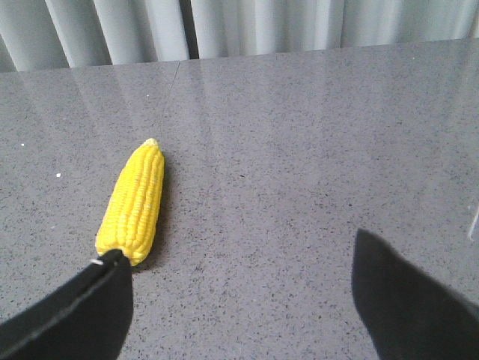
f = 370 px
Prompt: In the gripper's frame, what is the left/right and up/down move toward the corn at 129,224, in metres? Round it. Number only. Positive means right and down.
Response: (-0.10, 0.09)

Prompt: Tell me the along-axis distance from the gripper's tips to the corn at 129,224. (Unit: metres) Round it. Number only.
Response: 0.19

